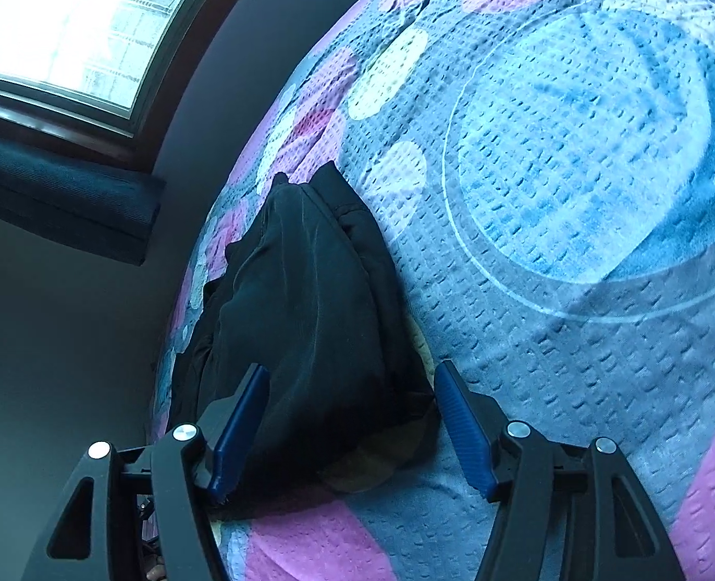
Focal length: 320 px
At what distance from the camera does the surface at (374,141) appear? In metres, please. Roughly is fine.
Approximately 0.20 m.
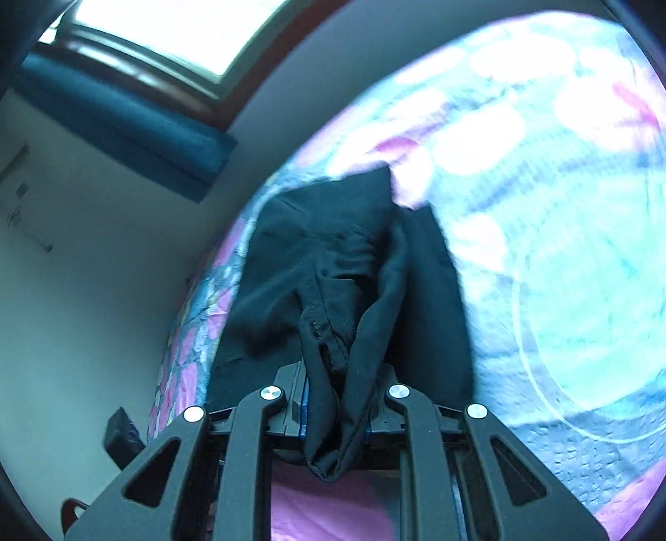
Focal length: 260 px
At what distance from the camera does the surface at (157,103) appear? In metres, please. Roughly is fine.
Approximately 0.51 m.
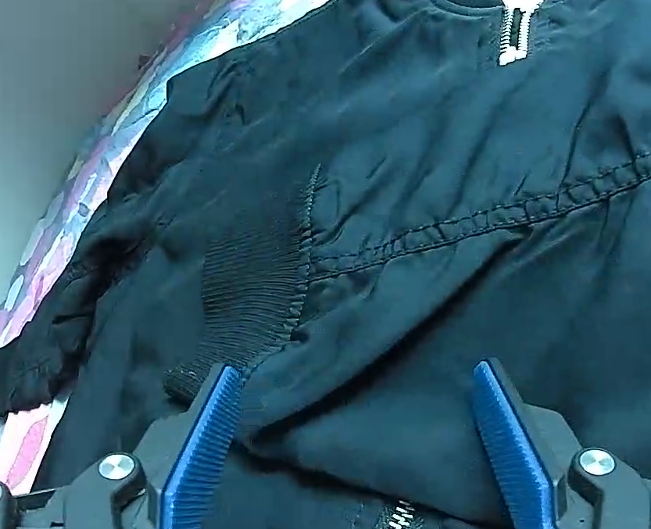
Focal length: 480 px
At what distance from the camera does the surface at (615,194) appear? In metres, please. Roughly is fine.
Approximately 0.11 m.
